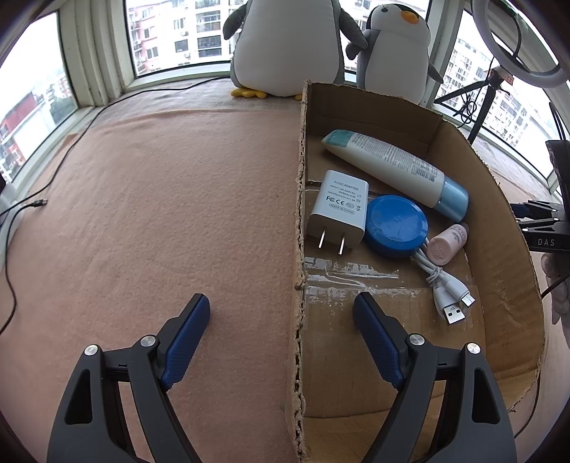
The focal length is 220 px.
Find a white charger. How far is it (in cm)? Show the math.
Location: (339, 209)
Endpoints: (314, 203), (365, 221)
Apparent size = sqrt((365 - 314)^2 + (221 - 203)^2) = 54 px
Actual size ≈ 3.3 cm
Distance from the camera = focal length * actual size / apparent size = 220 * 3.3 / 54 = 13.4 cm
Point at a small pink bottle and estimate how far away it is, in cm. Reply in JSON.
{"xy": [447, 243], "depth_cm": 11.3}
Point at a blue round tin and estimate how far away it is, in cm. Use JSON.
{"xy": [395, 224], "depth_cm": 13.2}
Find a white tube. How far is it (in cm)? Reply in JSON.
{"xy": [392, 167], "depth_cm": 15.2}
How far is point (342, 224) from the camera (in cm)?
12.5
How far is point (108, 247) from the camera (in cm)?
13.4
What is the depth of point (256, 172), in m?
0.180
